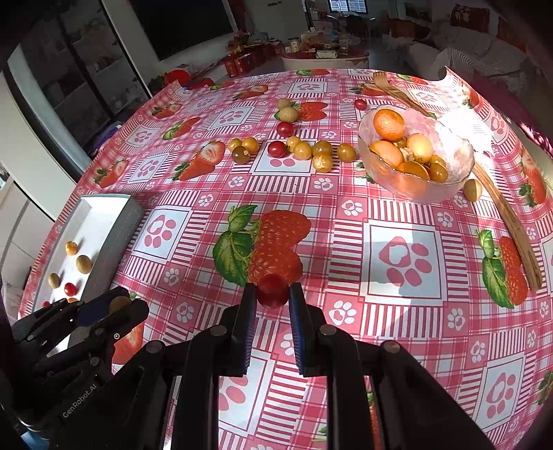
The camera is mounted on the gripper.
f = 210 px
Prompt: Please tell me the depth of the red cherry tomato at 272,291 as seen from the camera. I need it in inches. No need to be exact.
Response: ~5 in

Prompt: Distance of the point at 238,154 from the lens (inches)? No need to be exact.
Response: ~9 in

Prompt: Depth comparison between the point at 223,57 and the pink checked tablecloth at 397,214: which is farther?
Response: the point at 223,57

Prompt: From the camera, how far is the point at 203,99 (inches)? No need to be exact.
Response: ~18 in

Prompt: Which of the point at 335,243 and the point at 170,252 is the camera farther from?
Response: the point at 170,252

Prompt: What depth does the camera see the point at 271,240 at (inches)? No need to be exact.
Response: ~7 in

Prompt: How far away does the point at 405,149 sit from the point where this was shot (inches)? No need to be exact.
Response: ~7 in

